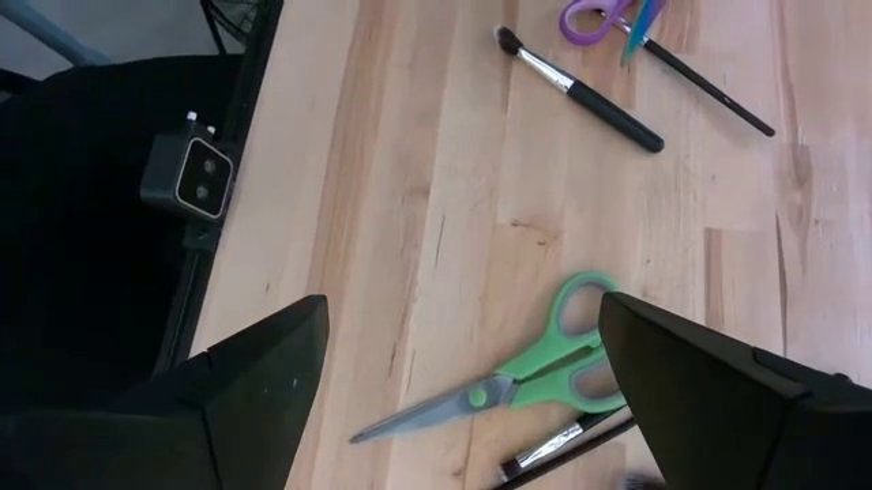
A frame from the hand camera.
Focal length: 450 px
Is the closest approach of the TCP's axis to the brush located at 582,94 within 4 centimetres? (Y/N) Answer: N
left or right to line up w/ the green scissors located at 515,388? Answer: right
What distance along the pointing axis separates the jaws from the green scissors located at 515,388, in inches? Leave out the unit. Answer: 4.4
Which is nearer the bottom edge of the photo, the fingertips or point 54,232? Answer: the fingertips
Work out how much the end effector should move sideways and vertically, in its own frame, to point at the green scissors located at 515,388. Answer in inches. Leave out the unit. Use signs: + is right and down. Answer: 1.4, 4.4
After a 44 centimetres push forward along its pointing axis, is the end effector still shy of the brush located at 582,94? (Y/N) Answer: N
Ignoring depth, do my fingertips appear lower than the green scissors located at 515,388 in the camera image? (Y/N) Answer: N
